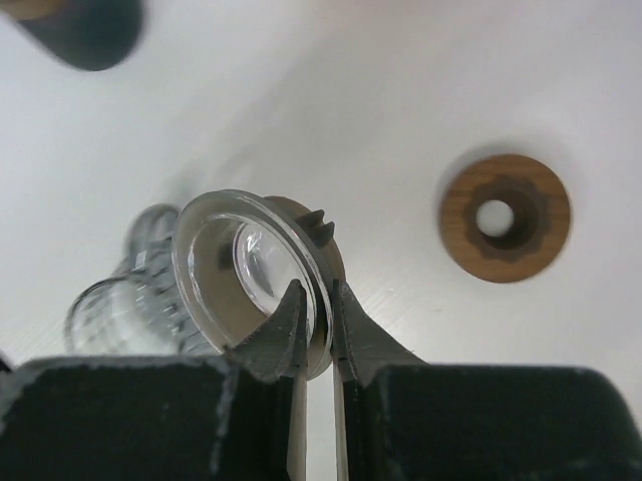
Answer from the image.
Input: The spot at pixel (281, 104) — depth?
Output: The spot at pixel (281, 104) appears at a camera distance of 32.0 centimetres.
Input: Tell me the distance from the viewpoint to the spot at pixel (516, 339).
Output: The spot at pixel (516, 339) has a depth from the camera of 33.1 centimetres.
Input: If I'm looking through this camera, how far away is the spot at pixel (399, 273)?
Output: The spot at pixel (399, 273) is at a depth of 32.9 centimetres.
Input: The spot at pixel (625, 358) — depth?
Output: Measured from the camera, the spot at pixel (625, 358) is 33.0 centimetres away.
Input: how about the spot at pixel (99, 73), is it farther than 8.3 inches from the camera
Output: Yes
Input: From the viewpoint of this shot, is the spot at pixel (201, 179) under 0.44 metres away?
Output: Yes
